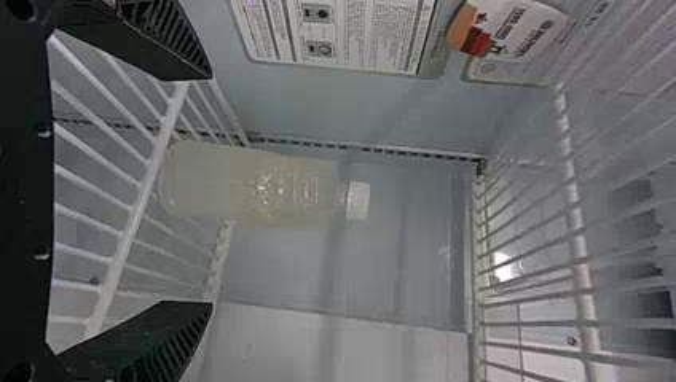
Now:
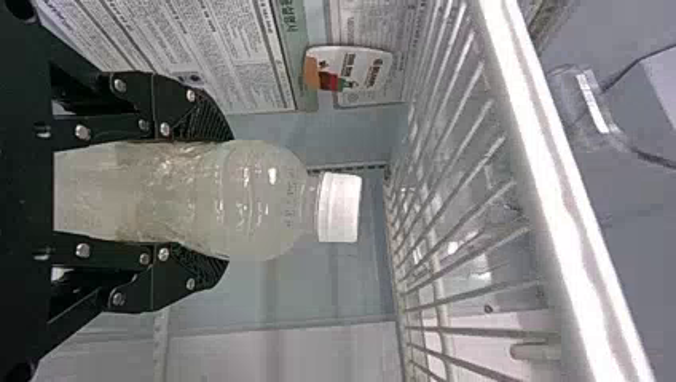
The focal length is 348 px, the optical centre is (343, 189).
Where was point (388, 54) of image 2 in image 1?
[563, 17]
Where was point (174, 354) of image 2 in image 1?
[222, 318]
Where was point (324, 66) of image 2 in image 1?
[481, 20]
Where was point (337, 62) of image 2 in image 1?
[498, 18]
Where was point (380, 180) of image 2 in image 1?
[469, 176]
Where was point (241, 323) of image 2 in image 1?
[295, 301]
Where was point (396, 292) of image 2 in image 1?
[473, 300]
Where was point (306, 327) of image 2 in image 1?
[367, 318]
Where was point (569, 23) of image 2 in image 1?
out of view
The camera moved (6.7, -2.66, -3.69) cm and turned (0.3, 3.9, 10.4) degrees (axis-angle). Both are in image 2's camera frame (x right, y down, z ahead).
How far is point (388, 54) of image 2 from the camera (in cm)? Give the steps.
In image 1: (563, 17)
Lens distortion: small
With the camera's turn undone = (563, 17) rotated by (-0.3, -3.9, -10.4) degrees = (498, -8)
Parallax in x = 498 - 388 = 110 px
Pixels from centre = 498 - 343 = 155 px
Depth = (focal length * move right - pixels from centre * move ahead) / parallax = (348 * 6.7 - 155 * (-3.69)) / 110 = (2331.6 - (-571.95)) / 110 = 2903.55 / 110 = 26.4 cm
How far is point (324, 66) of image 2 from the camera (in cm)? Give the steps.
In image 1: (481, 20)
Lens distortion: small
With the camera's turn undone = (481, 20) rotated by (-0.3, -3.9, -10.4) degrees = (423, 6)
Parallax in x = 423 - 324 = 99 px
Pixels from centre = 423 - 343 = 80 px
Depth = (focal length * move right - pixels from centre * move ahead) / parallax = (348 * 6.7 - 80 * (-3.69)) / 99 = (2331.6 - (-295.2)) / 99 = 2626.8 / 99 = 26.5 cm
